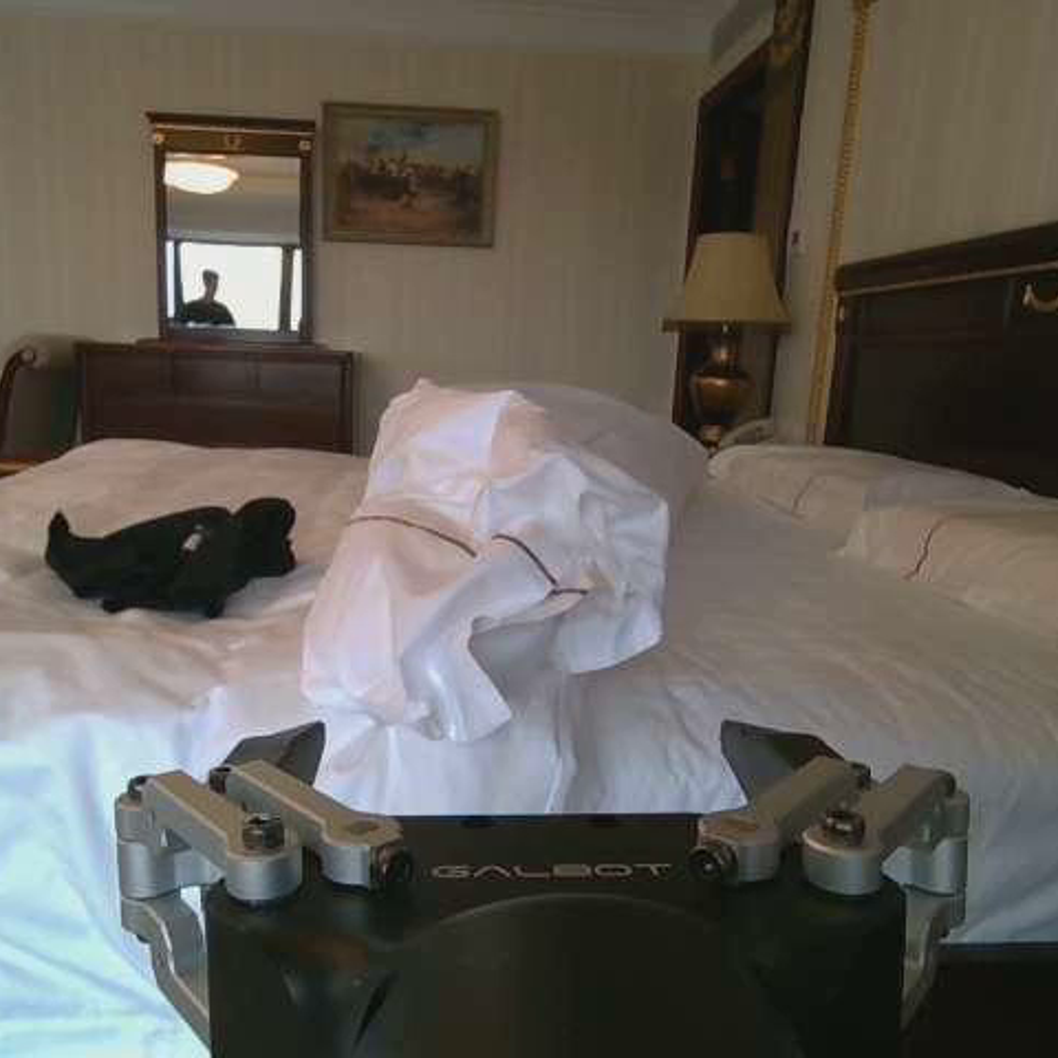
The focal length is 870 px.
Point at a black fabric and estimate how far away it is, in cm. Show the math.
Position in the image: (188, 560)
Opposite edges: (54, 569), (291, 554)
Size in the image = sqrt((291 - 54)**2 + (569 - 554)**2) = 237 px
Physical size ~ 27.0 cm
Distance = focal length * physical size / size in the image = 870 * 27.0 / 237 = 99.1 cm
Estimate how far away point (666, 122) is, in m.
4.09
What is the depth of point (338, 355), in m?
3.74
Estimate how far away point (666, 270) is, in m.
4.23
